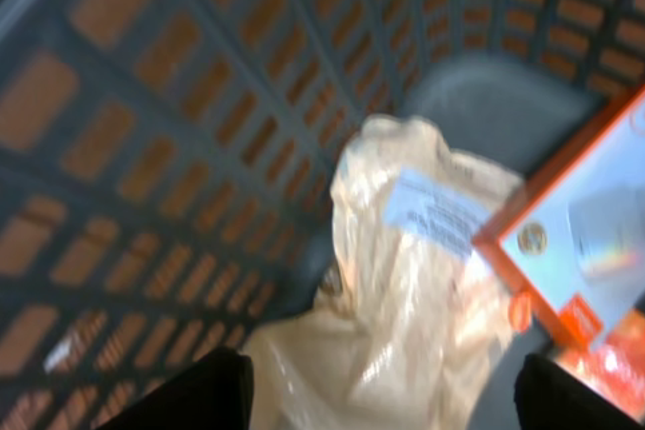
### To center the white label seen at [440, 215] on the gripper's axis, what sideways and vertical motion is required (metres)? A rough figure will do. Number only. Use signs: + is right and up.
0.03, -0.03

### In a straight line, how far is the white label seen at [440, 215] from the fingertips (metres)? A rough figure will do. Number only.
0.15

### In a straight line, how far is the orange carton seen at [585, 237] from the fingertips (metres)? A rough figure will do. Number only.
0.16

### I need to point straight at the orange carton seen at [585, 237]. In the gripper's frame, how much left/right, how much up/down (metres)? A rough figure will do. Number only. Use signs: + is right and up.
0.10, -0.03

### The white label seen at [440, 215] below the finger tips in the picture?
no

